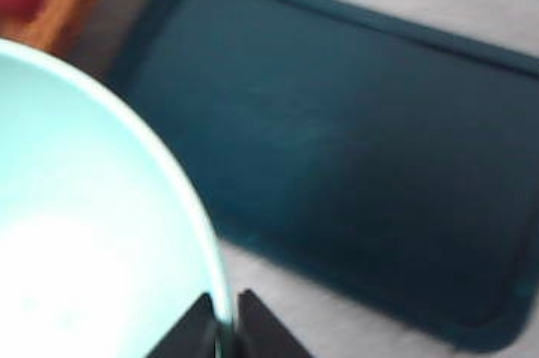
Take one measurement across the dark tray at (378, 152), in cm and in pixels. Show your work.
Physical span ≈ 15.8 cm
Edges: (294, 269), (381, 15)
Span in pixels = sqrt((381 - 294)^2 + (269 - 15)^2) = 268 px
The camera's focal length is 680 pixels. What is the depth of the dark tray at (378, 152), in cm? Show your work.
Distance = focal length * physical span / span in pixels = 680 * 15.8 / 268 = 40.1 cm
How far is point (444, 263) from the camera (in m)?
0.343
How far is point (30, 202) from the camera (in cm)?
17.6
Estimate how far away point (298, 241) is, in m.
0.363
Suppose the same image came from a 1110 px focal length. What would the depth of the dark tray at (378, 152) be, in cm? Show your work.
Distance = focal length * physical span / span in pixels = 1110 * 15.8 / 268 = 65.4 cm
